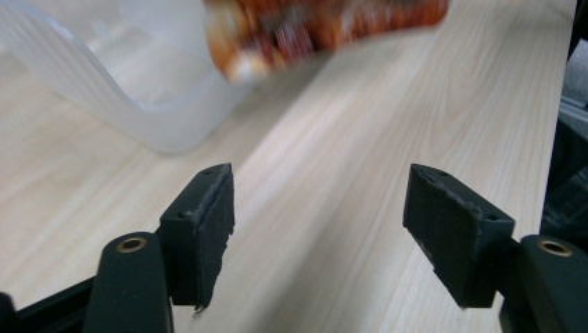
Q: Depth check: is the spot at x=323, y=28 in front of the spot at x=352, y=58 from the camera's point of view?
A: yes
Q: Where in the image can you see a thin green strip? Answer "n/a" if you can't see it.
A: n/a
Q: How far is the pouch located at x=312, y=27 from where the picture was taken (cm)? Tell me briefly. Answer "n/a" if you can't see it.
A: Somewhere near 13.0 cm.
